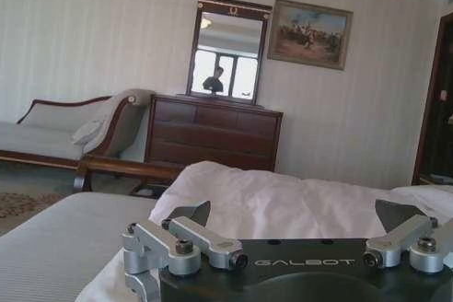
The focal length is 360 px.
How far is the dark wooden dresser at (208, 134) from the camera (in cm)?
315.4
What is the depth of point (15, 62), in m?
3.461
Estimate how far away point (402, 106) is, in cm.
389.2
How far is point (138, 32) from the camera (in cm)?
356.1
